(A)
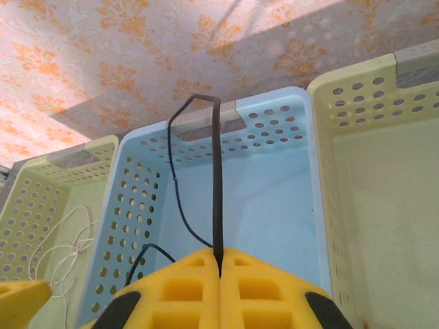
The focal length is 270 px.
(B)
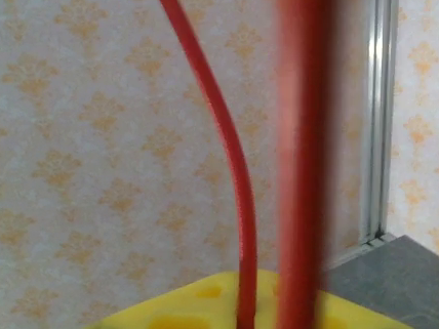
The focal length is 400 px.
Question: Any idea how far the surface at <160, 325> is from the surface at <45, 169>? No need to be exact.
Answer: About 50 cm.

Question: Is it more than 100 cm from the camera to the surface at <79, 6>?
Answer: No.

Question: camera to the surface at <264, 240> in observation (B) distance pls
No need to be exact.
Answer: About 73 cm.

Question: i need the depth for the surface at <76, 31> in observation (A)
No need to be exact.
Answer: About 28 cm.

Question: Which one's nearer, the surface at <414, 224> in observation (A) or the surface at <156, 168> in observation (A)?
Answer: The surface at <414, 224> in observation (A).

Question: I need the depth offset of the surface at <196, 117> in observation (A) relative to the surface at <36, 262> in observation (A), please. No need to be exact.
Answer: About -13 cm.

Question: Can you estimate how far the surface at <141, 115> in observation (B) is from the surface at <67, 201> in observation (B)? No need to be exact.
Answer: About 15 cm.

